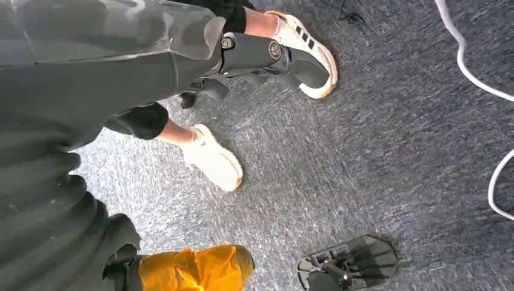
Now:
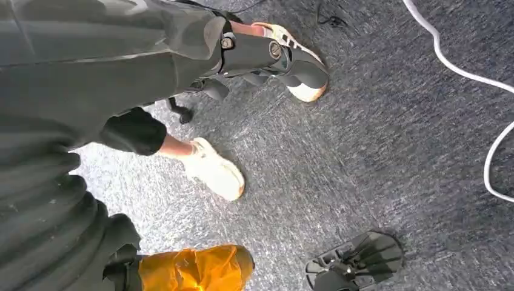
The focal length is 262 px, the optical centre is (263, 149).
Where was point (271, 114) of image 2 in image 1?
[276, 108]
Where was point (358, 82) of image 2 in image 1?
[369, 84]
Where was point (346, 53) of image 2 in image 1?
[360, 52]
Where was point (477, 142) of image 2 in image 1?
[486, 157]
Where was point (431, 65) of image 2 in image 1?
[447, 73]
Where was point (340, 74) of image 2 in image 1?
[352, 74]
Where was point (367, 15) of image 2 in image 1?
[386, 14]
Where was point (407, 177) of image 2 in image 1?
[409, 185]
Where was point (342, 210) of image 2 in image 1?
[340, 212]
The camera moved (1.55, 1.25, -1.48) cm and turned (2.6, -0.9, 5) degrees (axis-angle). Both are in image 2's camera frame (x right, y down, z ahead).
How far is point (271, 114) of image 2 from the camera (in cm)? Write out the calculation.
Same point in image 1: (276, 108)
Lens distortion: small
Without the rotation = (276, 108) rotated by (-2.6, 0.9, -5) degrees = (277, 119)
Disparity in x = 277 - 271 = 6 px, too small to triangulate
Depth ≈ 71.8 cm
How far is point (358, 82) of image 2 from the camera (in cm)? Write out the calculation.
Same point in image 1: (369, 84)
Lens distortion: small
Without the rotation = (369, 84) rotated by (-2.6, 0.9, -5) degrees = (367, 87)
Disparity in x = 367 - 358 = 9 px, too small to triangulate
Depth ≈ 59.2 cm
